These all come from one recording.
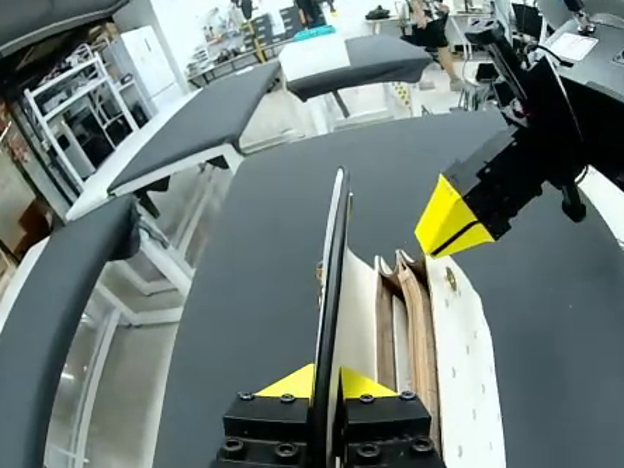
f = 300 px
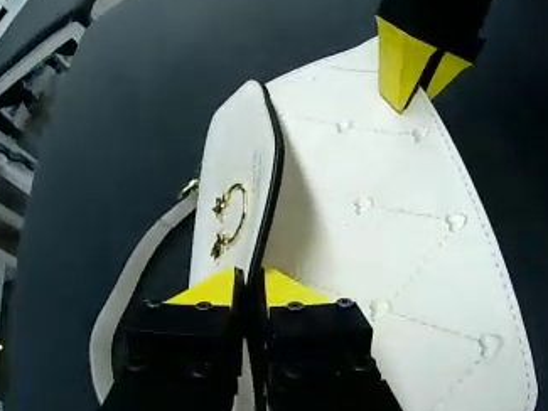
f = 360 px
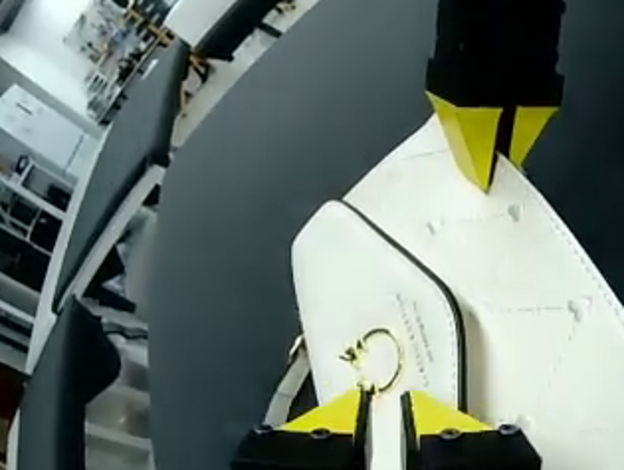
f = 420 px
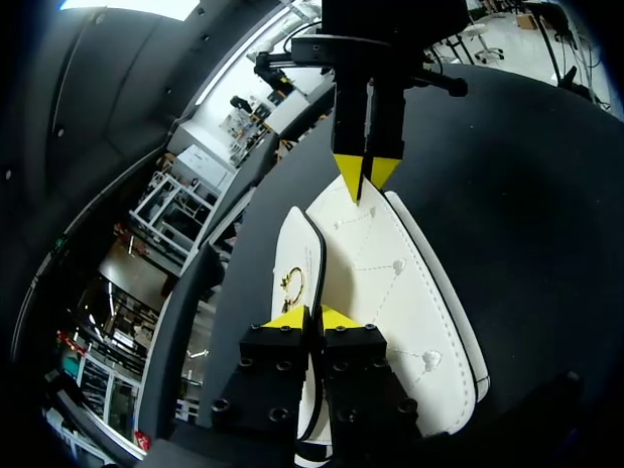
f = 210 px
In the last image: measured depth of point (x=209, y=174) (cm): 474
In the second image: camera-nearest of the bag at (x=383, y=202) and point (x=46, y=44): bag at (x=383, y=202)
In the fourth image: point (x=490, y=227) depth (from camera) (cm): 12
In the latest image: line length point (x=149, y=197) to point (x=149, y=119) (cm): 238
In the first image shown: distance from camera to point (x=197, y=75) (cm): 478
